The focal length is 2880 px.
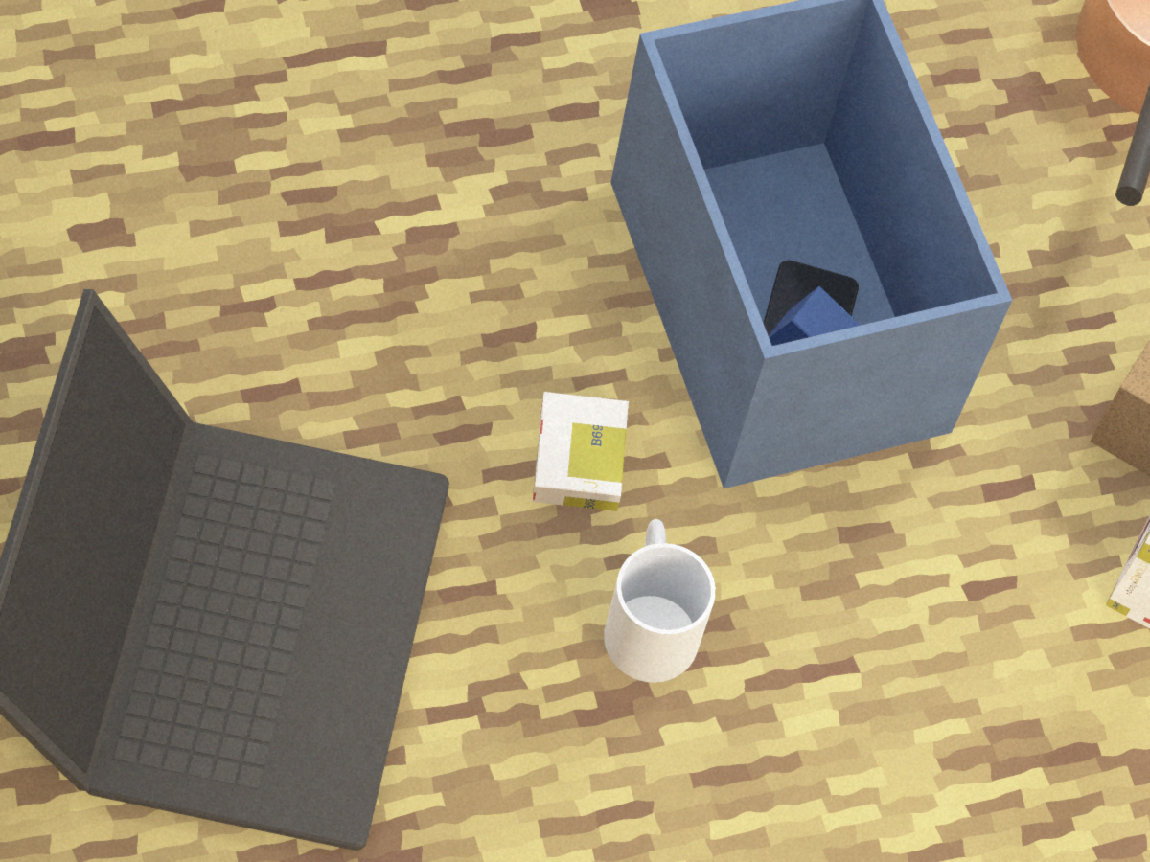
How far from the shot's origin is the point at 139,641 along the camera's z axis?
220.9 centimetres

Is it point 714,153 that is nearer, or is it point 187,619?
point 187,619

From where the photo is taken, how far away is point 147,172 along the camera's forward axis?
2414 mm

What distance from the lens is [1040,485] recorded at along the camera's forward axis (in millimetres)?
2358

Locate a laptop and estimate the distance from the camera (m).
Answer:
[208, 604], 2.227 m

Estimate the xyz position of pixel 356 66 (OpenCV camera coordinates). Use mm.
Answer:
(-189, -314, 2483)

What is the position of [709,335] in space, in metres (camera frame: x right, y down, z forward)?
(0.106, -0.075, 2.265)

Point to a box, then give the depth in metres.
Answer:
(581, 451), 2.299 metres

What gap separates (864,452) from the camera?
2.353 metres

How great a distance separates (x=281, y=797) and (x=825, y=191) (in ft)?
2.348

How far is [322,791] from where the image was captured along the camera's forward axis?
2.167 meters

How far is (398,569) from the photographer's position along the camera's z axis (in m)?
2.257

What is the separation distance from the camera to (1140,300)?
2449mm

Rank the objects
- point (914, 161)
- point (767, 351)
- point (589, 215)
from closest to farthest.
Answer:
point (767, 351), point (914, 161), point (589, 215)

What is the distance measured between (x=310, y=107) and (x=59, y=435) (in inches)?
18.96

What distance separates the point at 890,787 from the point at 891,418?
0.298 m

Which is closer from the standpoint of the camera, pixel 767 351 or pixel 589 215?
pixel 767 351

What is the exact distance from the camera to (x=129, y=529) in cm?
220.2

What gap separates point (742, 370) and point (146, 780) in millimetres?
546
